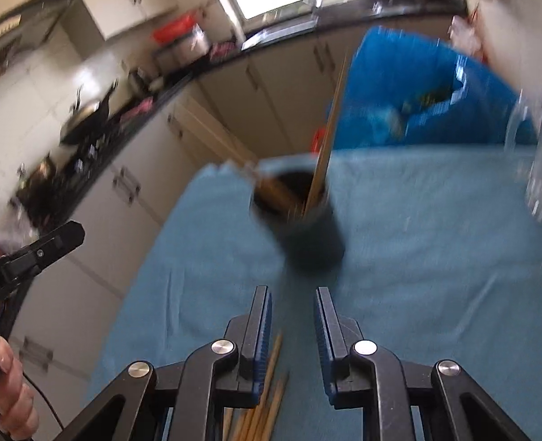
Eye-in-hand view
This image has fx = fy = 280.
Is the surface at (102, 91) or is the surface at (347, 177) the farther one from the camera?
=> The surface at (102, 91)
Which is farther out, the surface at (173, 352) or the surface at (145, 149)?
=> The surface at (145, 149)
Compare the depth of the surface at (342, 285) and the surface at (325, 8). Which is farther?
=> The surface at (325, 8)
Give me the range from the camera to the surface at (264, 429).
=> Roughly 209 mm
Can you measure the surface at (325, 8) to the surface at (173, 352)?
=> Roughly 1487 mm
